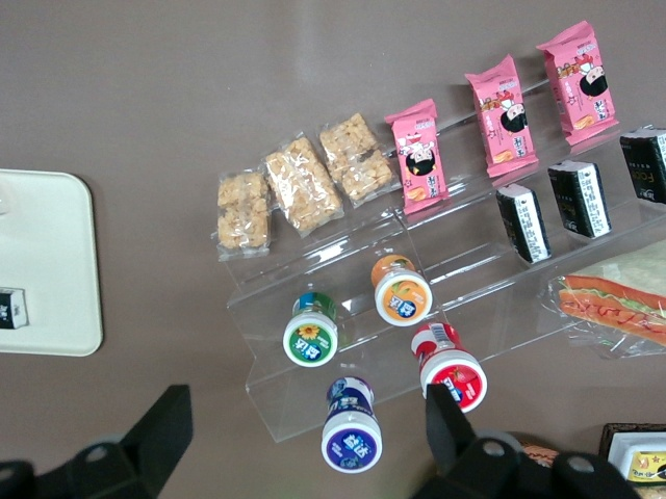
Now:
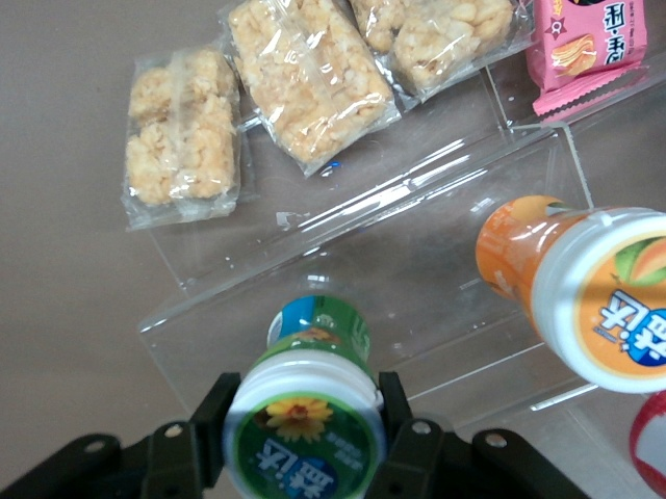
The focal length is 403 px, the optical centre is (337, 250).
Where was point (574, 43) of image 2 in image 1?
[416, 189]
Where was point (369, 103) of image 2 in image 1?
[330, 208]
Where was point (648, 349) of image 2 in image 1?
[404, 313]
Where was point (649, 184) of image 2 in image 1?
[471, 240]
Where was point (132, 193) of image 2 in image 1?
[220, 243]
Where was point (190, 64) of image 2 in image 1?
[247, 181]
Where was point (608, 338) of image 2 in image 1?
[392, 309]
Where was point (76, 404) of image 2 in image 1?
[173, 347]
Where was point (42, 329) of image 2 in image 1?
[157, 306]
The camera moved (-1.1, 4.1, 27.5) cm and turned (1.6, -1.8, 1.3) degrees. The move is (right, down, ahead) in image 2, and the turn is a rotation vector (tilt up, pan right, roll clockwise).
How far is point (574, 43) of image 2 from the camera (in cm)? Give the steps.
In image 1: (416, 189)
Lens distortion: small
Without the rotation = (416, 189) rotated by (-1.6, 1.8, -1.3) degrees = (428, 198)
Parallax in y = 198 - 43 = 155 px
Pixels from centre = 198 - 250 = -52 px
Depth = (focal length × move down - pixels from centre × move ahead) / parallax = (403 × 4.1 - (-52) × 27.5) / 155 = (1652.3 - (-1430)) / 155 = 3082.3 / 155 = 19.9 cm
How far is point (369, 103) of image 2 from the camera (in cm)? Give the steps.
In image 1: (330, 208)
Lens distortion: small
Without the rotation = (330, 208) rotated by (-1.6, 1.8, -1.3) degrees = (342, 219)
Parallax in y = 219 - 103 = 116 px
Pixels from centre = 219 - 250 = -31 px
Depth = (focal length × move down - pixels from centre × move ahead) / parallax = (403 × 4.1 - (-31) × 27.5) / 116 = (1652.3 - (-852.5)) / 116 = 2504.8 / 116 = 21.6 cm
